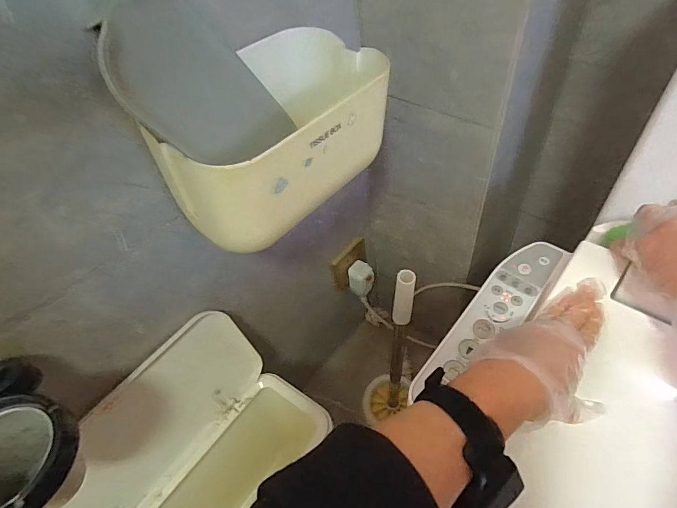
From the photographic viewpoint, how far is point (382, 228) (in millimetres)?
753

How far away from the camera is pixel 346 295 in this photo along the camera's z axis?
31.77 inches

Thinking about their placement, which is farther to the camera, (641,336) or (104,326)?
(104,326)

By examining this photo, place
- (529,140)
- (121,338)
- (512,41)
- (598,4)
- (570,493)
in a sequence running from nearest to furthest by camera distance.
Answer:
(570,493)
(512,41)
(121,338)
(598,4)
(529,140)

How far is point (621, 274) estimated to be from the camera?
14.81 inches

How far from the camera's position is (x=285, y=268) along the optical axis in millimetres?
633

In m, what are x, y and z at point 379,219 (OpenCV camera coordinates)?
(0.081, -0.065, 0.741)

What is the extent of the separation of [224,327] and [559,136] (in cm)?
61.2

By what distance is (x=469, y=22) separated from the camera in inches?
16.57

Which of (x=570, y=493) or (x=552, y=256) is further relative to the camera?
(x=552, y=256)

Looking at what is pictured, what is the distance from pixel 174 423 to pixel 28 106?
388mm

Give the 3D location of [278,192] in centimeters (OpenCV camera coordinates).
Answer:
(-4.8, -5.1, 32.5)

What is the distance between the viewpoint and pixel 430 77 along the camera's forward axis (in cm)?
48.2

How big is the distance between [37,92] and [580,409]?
1.688 ft

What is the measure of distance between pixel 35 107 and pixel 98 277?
160 mm

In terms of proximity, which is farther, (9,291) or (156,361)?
(156,361)

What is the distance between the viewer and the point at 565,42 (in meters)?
0.547

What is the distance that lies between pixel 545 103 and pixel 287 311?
552mm

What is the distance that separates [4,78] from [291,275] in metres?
0.431

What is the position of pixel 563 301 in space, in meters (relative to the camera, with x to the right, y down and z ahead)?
(0.229, 0.048, 0.387)

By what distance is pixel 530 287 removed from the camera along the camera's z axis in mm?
445

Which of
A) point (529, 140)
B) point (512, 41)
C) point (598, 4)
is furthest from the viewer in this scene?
point (529, 140)

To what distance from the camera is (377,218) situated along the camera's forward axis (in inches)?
29.16
